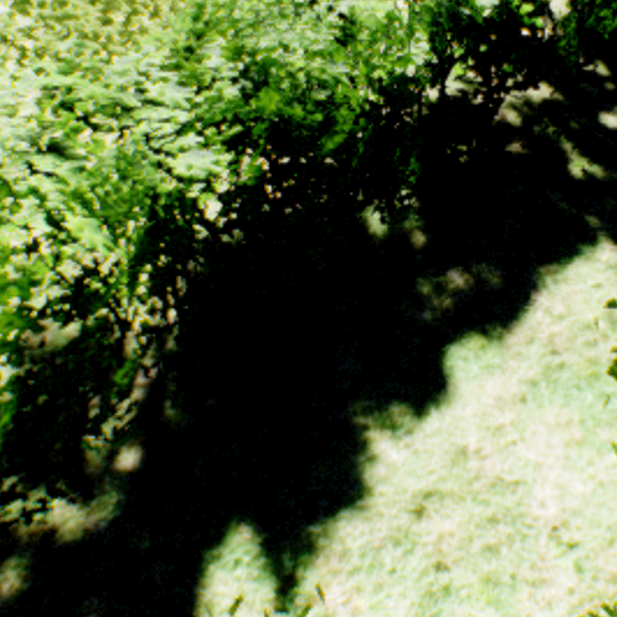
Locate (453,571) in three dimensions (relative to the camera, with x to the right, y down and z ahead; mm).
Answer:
(736, 1229, 3851)

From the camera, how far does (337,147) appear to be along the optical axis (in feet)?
14.4

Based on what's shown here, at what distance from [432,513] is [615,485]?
1.03m

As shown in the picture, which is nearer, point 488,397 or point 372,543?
point 372,543

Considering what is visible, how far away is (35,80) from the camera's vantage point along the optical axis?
11.4 ft

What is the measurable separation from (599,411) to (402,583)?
1569 mm

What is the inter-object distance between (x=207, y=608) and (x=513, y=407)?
76.2 inches

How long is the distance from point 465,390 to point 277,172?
1728mm

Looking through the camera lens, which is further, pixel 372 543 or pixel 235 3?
pixel 235 3

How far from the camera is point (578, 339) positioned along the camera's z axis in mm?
4835

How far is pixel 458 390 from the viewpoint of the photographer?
457cm

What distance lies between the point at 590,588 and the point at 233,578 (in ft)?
5.59

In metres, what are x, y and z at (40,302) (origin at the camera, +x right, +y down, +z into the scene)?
(-1.64, -0.10, 5.06)

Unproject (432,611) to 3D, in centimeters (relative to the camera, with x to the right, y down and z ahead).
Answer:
(61, 135, 373)

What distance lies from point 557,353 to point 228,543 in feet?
7.42

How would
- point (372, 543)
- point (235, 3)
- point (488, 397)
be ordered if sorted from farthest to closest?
point (488, 397) > point (235, 3) > point (372, 543)

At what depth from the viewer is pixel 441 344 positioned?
15.8 ft

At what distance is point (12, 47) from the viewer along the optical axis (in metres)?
6.94

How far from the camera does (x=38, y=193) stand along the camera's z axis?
315 centimetres

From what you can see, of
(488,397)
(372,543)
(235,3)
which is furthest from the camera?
(488,397)

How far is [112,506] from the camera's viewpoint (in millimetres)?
4153

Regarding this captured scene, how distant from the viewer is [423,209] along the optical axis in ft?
18.8
